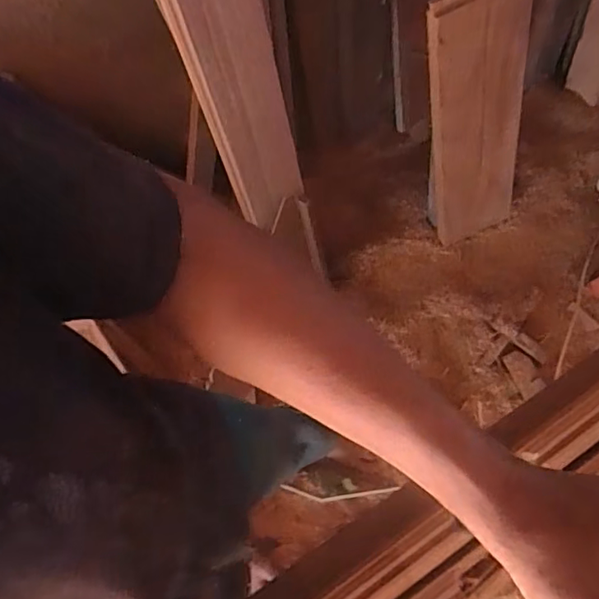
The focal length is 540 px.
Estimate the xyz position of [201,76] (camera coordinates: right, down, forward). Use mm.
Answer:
(-140, -326, 798)

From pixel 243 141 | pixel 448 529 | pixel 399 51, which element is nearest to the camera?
pixel 448 529

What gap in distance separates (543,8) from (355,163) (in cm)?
51.9

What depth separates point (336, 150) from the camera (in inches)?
53.80

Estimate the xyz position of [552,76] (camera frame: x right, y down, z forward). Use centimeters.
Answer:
(59.9, -52.9, 122.0)

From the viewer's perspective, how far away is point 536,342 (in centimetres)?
117.7

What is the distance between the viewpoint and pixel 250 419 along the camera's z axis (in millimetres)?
620

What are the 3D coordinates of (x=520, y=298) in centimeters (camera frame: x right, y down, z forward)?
(51.8, -0.3, 121.5)

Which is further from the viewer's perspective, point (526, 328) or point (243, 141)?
point (526, 328)

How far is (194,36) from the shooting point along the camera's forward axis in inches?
29.41

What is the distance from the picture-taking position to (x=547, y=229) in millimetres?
1244

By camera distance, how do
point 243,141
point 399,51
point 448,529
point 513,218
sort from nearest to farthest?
point 448,529 → point 243,141 → point 399,51 → point 513,218

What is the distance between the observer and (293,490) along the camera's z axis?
1.196m

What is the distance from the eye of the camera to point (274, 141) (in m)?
0.869

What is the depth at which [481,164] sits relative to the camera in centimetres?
106.5

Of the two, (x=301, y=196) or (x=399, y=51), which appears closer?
(x=301, y=196)

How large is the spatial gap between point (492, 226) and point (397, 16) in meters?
0.513

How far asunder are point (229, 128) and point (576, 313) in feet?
2.843

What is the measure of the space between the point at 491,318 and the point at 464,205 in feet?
0.880

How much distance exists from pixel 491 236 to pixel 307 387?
1.092 meters

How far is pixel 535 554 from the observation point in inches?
9.12

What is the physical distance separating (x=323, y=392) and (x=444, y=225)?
1.032 m

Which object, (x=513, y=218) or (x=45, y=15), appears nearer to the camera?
(x=45, y=15)
